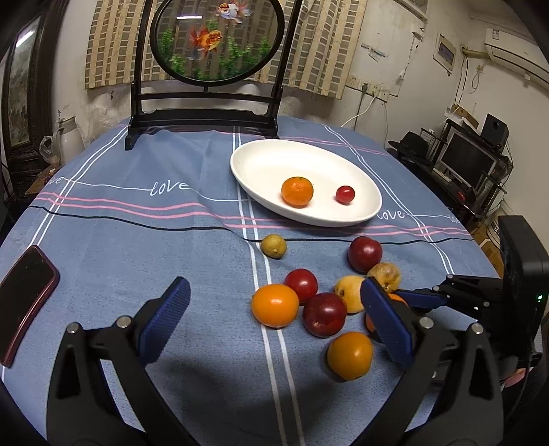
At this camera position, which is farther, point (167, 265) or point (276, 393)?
point (167, 265)

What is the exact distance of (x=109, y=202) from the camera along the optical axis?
222mm

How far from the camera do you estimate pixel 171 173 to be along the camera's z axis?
29.7 cm

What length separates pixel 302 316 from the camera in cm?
17.7

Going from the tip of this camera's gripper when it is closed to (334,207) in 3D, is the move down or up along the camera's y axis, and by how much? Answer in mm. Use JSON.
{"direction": "up", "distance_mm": 50}

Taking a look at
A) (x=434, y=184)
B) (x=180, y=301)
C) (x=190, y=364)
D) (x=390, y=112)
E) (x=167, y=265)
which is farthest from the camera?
(x=390, y=112)

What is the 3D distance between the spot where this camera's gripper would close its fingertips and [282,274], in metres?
0.079

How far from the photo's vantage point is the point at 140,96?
0.350 meters

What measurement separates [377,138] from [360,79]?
431 mm

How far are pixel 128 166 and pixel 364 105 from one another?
1.296 m

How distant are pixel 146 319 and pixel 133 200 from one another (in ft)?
0.755

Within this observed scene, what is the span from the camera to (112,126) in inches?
34.50

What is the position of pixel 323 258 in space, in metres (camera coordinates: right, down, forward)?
(0.057, 0.047, 0.239)

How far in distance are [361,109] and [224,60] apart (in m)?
1.048

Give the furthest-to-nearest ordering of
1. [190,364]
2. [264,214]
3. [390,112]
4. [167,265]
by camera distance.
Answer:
[390,112], [264,214], [167,265], [190,364]

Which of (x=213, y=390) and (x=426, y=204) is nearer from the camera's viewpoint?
(x=213, y=390)

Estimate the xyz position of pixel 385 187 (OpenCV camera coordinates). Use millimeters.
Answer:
(238, -64, 407)

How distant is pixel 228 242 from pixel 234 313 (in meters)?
0.077

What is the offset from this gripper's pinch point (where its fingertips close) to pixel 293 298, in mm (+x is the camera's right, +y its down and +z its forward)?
(15, 29, 26)

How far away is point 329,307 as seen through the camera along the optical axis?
15.3cm

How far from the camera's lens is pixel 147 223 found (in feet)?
0.712

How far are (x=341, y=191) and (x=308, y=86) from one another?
80.8 centimetres

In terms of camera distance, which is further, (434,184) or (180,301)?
(434,184)

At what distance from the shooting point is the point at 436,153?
4.014ft

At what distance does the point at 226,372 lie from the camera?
0.123 metres

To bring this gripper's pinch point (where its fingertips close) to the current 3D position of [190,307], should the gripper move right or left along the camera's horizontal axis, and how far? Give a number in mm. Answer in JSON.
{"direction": "left", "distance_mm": 72}

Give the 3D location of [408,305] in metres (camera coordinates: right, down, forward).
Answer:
(0.136, 0.089, 0.169)
